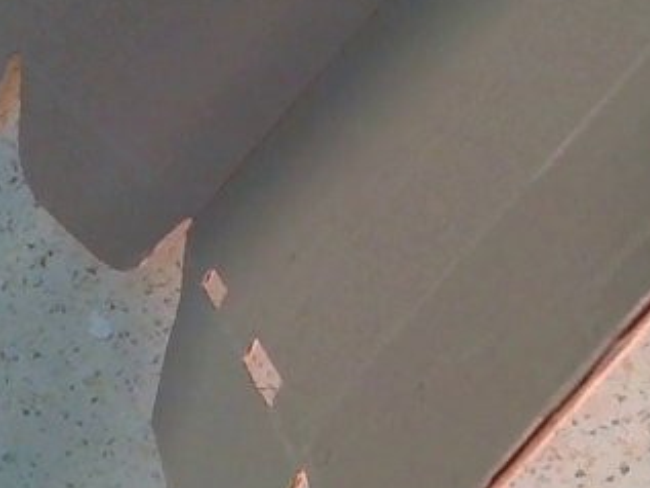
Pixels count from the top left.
| camera-to-spot at pixel (136, 78) distance | 27.8 cm |
| camera range to the spot at pixel (29, 5) | 28.8 cm |
| the spot at pixel (126, 242) distance from lens | 27.0 cm |
| the spot at pixel (136, 78) / the spot at pixel (29, 5) distance | 5.0 cm |
| the spot at pixel (306, 85) depth from viewpoint | 26.6 cm |
| the spot at pixel (150, 267) distance to camera | 26.8 cm |
